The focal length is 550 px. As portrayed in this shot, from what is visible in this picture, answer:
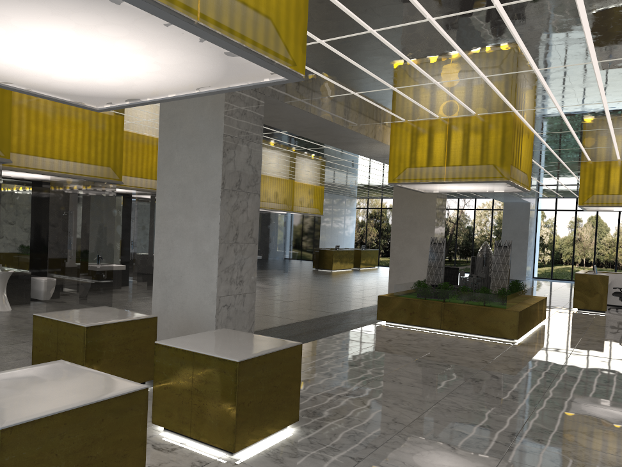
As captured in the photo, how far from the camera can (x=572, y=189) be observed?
124 ft

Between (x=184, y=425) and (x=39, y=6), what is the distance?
4.86 m

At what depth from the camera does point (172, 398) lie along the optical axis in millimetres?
6503

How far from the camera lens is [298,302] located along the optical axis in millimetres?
21102

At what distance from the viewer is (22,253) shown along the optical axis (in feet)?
49.6

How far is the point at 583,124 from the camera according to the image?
17.2 metres

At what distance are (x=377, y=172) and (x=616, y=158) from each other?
9.92m

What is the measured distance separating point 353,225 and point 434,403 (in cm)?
4149

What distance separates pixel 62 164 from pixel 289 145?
377 inches

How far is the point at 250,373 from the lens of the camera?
249 inches

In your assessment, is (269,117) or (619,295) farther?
(619,295)

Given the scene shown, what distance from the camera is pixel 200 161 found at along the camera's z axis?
10.2m

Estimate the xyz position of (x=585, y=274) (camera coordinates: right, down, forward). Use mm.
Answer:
(10392, 1640, 24645)

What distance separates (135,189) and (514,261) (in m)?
31.5

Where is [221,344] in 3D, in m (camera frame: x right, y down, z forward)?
(-1.13, 1.41, 6.86)

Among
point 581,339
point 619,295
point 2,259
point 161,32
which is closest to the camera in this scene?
point 161,32

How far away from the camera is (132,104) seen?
6540 millimetres

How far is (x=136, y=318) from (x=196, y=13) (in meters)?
5.46

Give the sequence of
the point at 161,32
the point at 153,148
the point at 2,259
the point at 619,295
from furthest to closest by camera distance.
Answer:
the point at 619,295, the point at 153,148, the point at 2,259, the point at 161,32

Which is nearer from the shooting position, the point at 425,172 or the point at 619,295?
the point at 425,172

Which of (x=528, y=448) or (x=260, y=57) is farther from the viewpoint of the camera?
(x=528, y=448)

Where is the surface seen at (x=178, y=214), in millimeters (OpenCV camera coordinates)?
(-2541, -370, 10422)

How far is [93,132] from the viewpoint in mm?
14692
